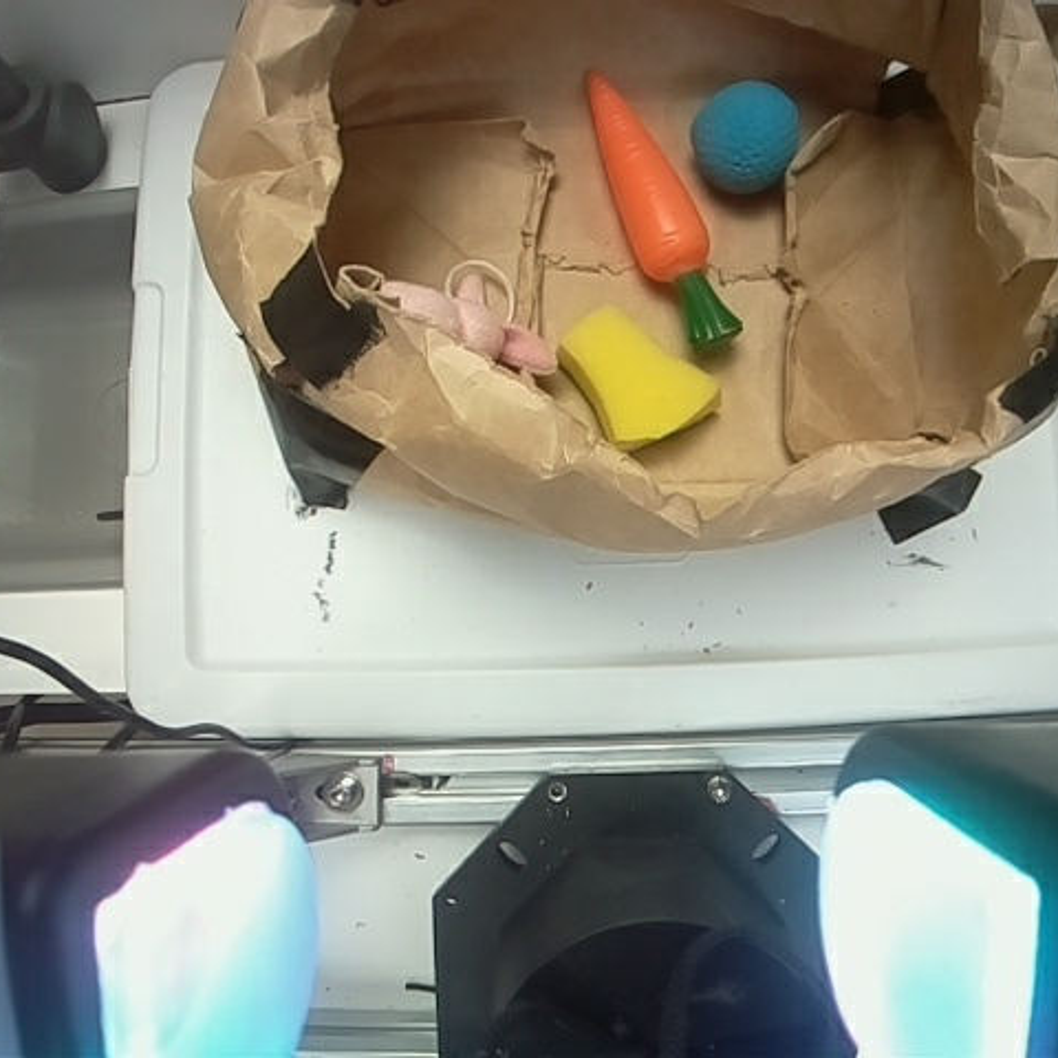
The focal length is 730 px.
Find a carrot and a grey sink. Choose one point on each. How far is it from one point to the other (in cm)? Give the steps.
Carrot: pixel (651, 195), depth ≈ 27.8 cm
Grey sink: pixel (1, 422), depth ≈ 36.0 cm
Offset across the image ≈ 33.0 cm
Depth offset = 36.0 - 27.8 = 8.2 cm
Total distance = √(offset across the image² + depth offset²) = √(33.0² + 8.2²) = 34.0 cm
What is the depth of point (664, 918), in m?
0.212
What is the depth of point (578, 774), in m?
0.272
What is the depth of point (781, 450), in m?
0.294
